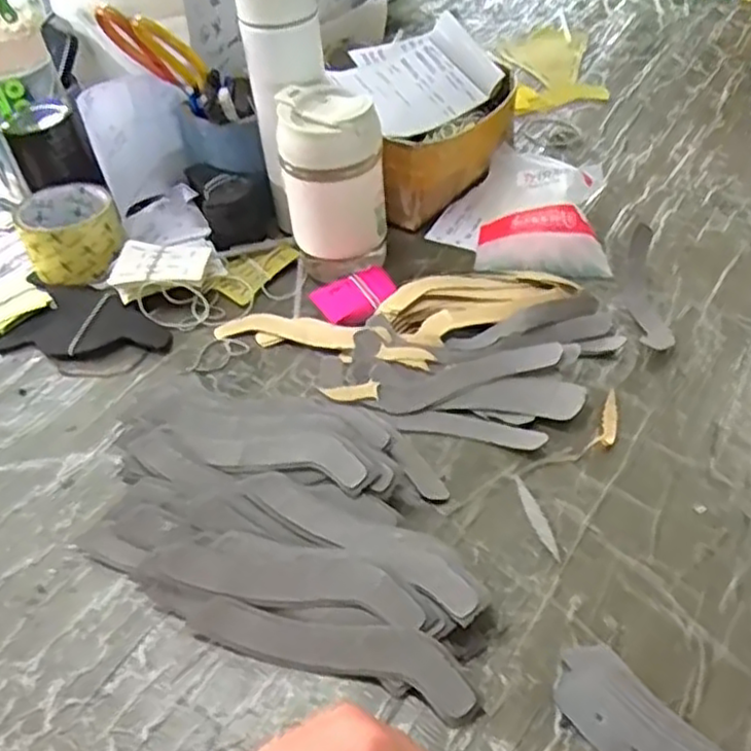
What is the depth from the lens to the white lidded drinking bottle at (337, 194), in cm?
62.2
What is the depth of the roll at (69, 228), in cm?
69.7
